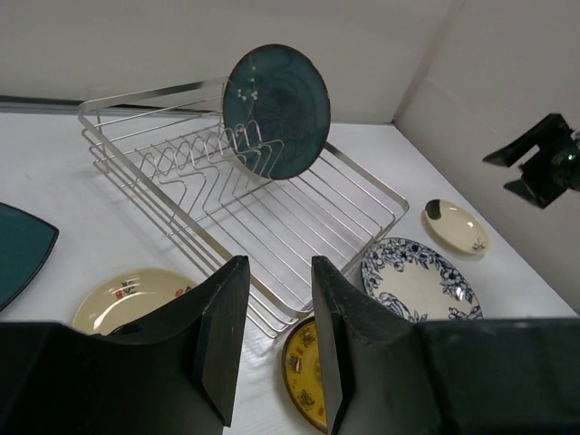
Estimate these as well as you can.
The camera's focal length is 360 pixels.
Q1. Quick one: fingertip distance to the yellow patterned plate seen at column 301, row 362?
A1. 328 mm

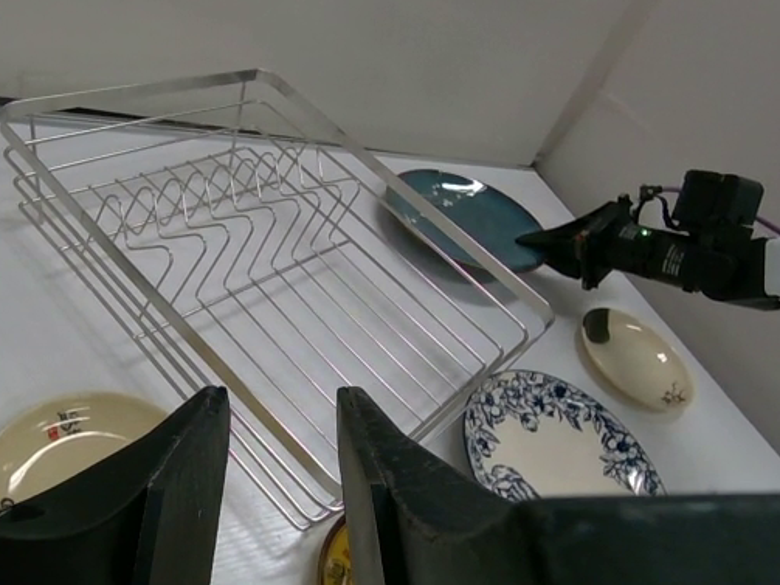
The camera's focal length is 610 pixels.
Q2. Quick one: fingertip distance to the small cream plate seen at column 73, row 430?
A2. 324 mm

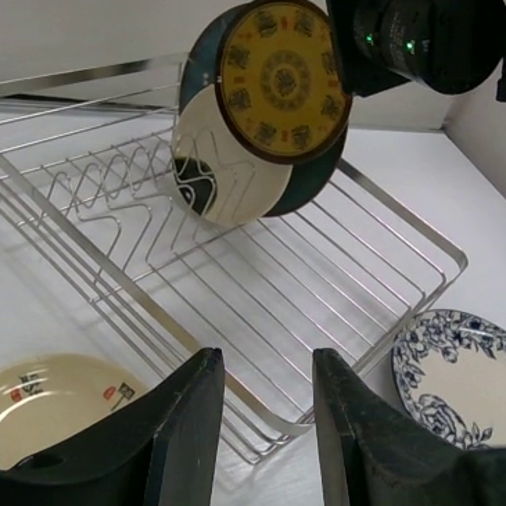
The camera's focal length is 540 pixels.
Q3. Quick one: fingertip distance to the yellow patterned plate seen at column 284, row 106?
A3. 421 mm

